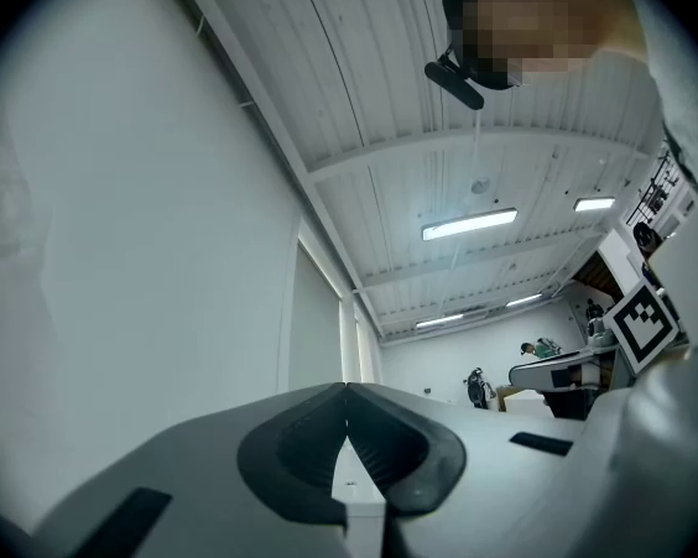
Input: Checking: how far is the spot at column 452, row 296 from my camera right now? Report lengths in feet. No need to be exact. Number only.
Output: 13
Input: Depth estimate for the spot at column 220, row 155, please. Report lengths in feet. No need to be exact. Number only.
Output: 2
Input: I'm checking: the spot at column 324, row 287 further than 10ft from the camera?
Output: nope
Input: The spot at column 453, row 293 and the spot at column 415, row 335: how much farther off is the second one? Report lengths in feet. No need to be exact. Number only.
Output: 3
